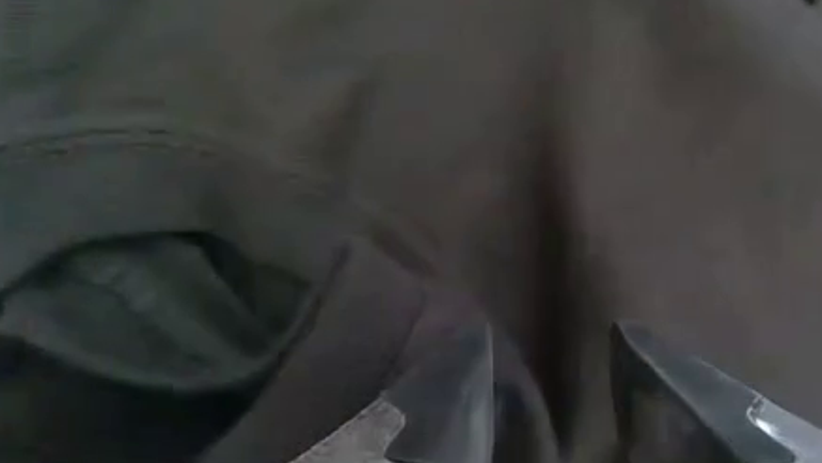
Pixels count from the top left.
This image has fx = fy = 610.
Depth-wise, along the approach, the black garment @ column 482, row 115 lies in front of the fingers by 46 millimetres.
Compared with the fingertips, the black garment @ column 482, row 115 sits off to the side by 13 millimetres to the left.
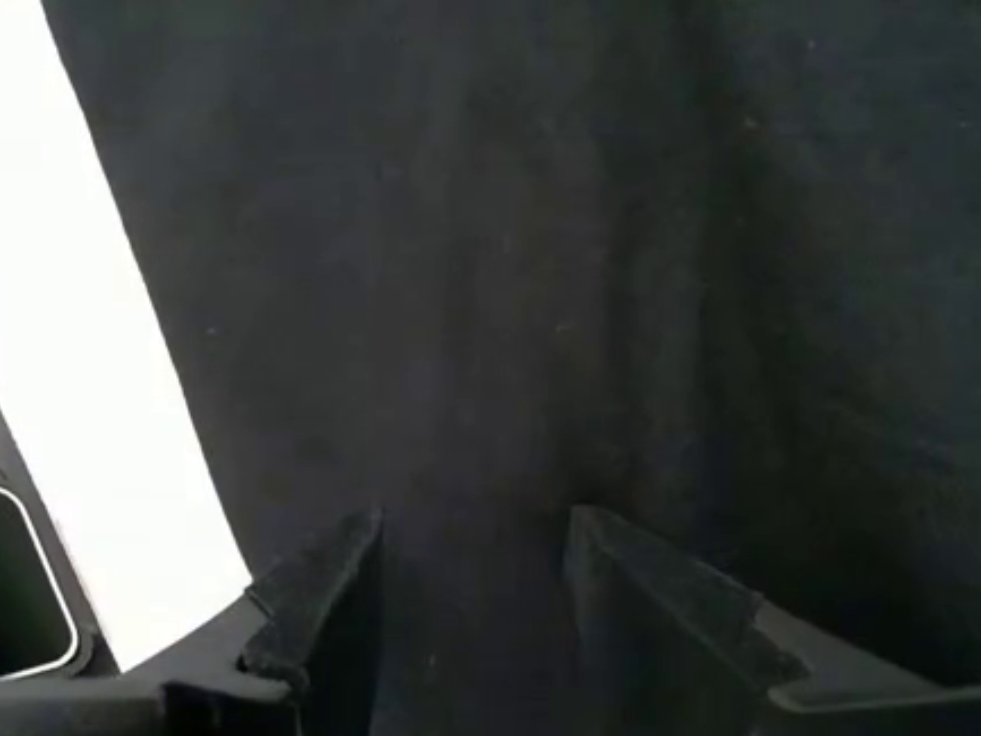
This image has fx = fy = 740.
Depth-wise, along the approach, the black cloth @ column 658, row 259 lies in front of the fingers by 18 millimetres.
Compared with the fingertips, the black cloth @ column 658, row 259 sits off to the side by 29 millimetres to the right.
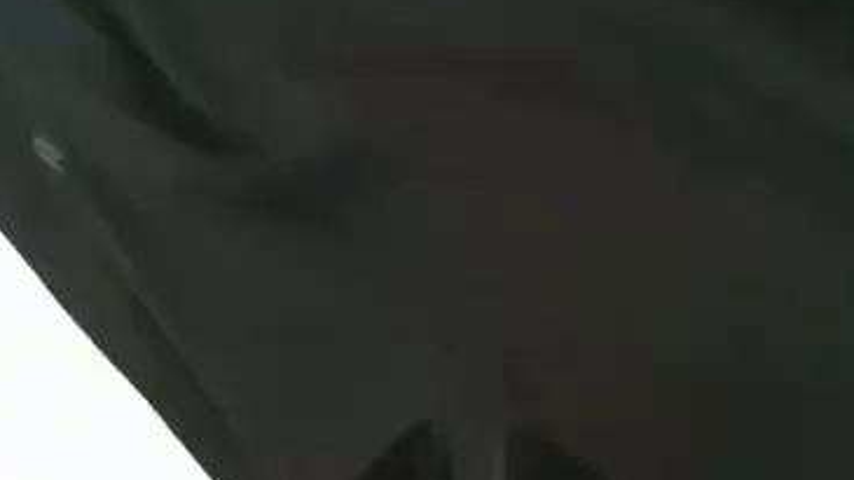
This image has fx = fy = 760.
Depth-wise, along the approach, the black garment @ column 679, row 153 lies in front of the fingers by 97 millimetres.
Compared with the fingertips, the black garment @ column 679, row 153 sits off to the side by 62 millimetres to the right.
